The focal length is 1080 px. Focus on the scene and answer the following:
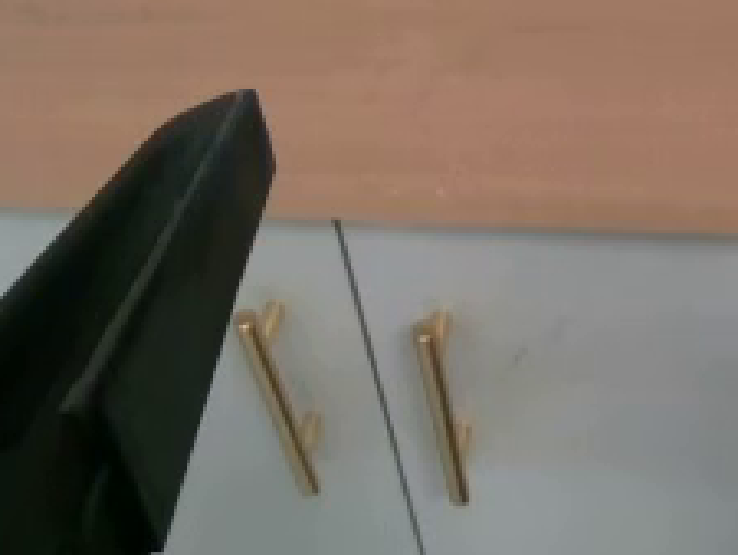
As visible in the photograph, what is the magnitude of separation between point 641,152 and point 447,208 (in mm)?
81

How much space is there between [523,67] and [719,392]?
0.603 ft

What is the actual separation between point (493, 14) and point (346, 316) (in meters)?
0.157

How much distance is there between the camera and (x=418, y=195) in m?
0.420

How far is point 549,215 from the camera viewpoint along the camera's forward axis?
40.9 cm

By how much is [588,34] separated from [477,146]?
0.298 ft

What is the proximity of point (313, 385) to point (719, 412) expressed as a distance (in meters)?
0.204

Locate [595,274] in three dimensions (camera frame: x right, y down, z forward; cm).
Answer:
(9.5, -0.1, 44.4)

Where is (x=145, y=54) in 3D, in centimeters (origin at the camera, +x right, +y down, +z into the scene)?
(-10.0, -10.3, 50.9)

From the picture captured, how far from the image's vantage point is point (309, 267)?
1.571 feet

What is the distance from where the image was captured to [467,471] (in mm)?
609

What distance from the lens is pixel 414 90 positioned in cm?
46.3

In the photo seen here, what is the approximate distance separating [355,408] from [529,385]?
97 mm

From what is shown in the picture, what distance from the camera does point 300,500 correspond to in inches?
26.67

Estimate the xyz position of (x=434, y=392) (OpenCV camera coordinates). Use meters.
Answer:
(0.032, 0.053, 0.513)

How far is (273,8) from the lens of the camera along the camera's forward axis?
1.714 feet

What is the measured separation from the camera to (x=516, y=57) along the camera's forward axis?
0.472 m

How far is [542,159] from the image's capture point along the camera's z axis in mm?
423
